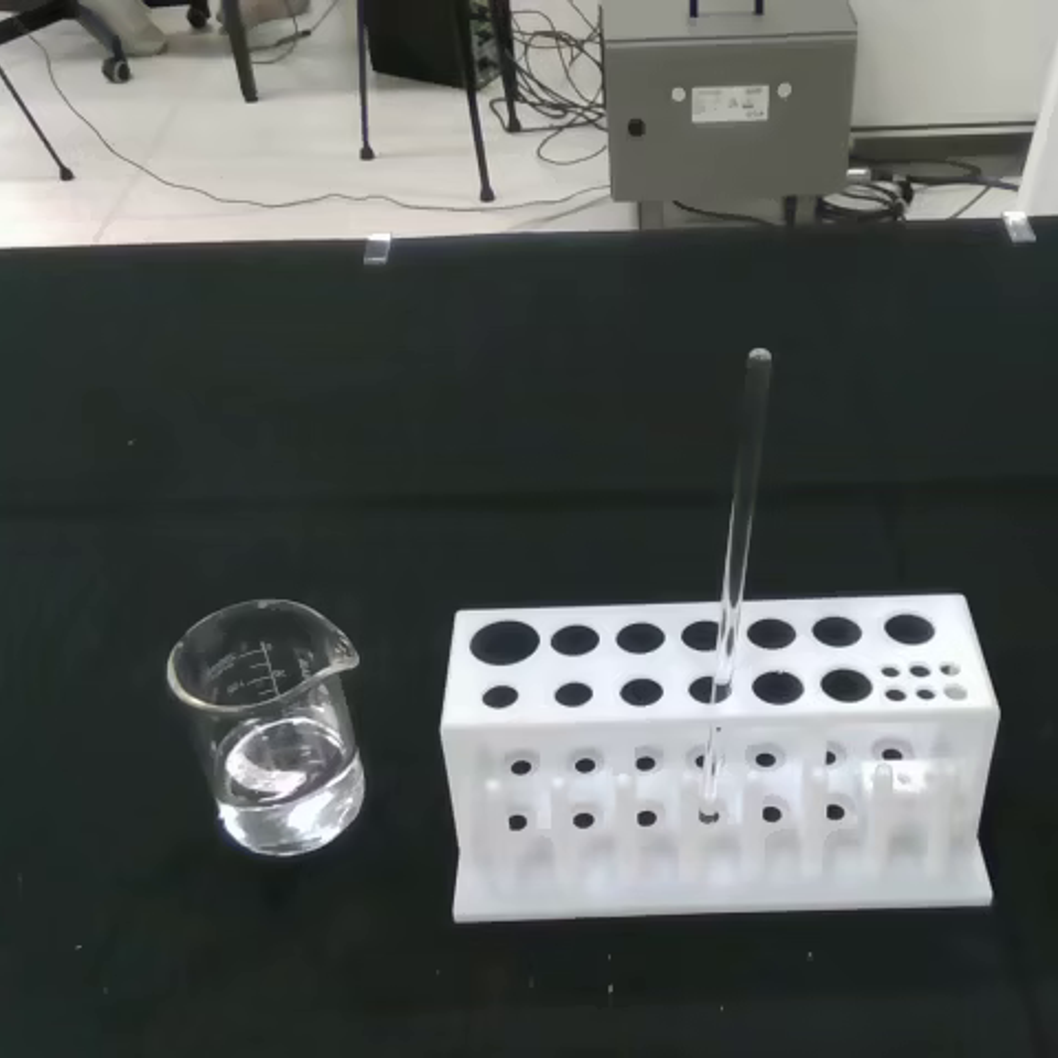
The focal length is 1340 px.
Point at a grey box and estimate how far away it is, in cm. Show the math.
Pixel: (682, 142)
Edge pixels: (607, 100), (851, 100)
Size in pixels = 851 - 607 = 244 px
True size ≈ 43.7 cm
Distance from the camera = focal length · true size / size in pixels = 1340 · 43.7 / 244 = 240.0 cm
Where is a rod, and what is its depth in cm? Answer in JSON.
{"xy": [761, 362], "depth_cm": 46.1}
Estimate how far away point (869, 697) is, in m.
0.553
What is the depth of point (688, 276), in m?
1.011
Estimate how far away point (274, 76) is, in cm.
339.9
